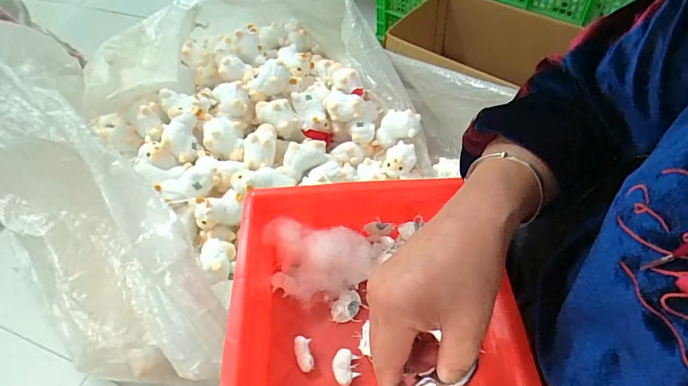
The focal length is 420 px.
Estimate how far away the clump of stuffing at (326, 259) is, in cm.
45.0
